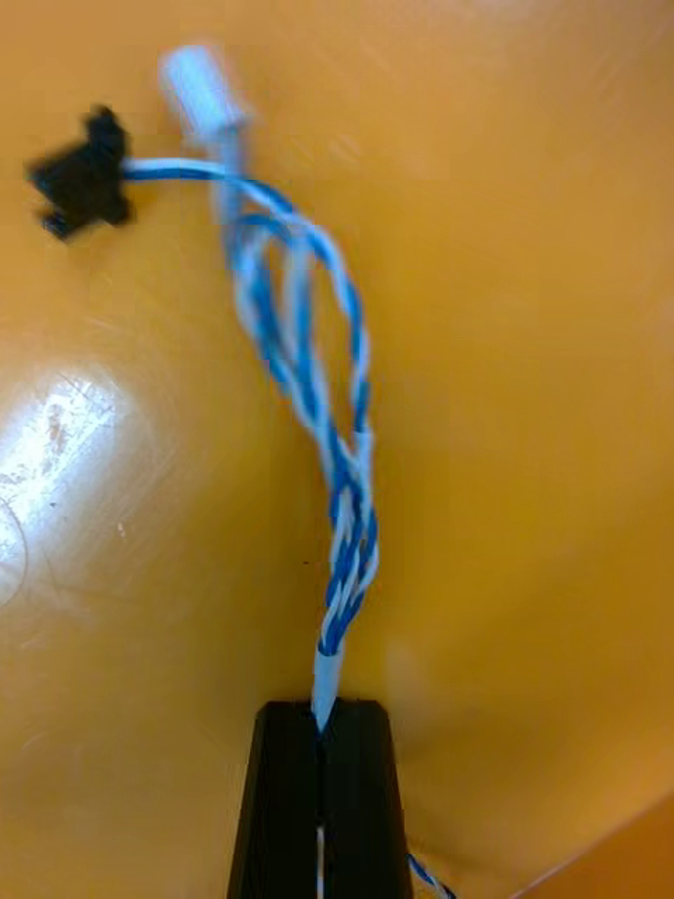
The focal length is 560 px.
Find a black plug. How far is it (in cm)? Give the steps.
Location: (80, 179)
Opposite edges: (35, 187), (123, 161)
Apparent size = sqrt((123 - 35)**2 + (187 - 161)**2) = 92 px
Physical size ~ 1.1 cm
Distance from the camera = focal length * physical size / apparent size = 560 * 1.1 / 92 = 6.7 cm
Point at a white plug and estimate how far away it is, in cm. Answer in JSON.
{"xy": [195, 77], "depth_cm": 6.4}
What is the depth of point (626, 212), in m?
0.069
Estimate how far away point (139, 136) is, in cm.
6.7
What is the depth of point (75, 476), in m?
0.083
